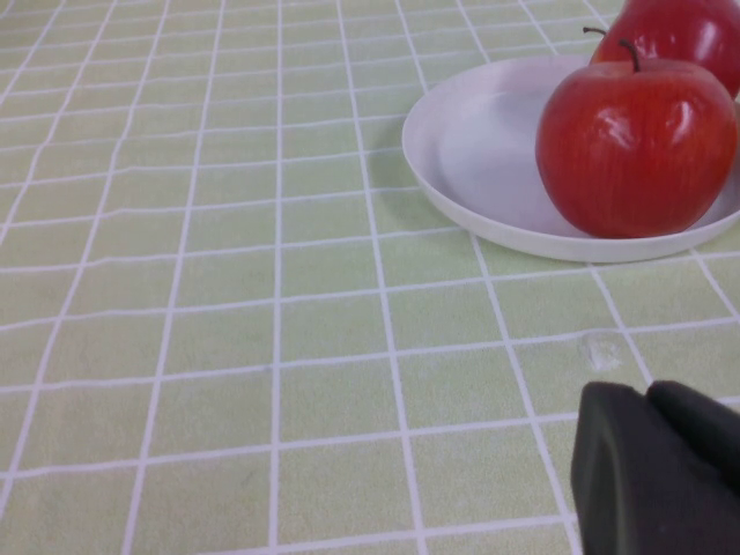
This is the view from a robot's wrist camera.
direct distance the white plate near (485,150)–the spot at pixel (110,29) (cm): 35
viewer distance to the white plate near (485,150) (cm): 40
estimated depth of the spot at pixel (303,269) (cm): 33
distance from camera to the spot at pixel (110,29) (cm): 57
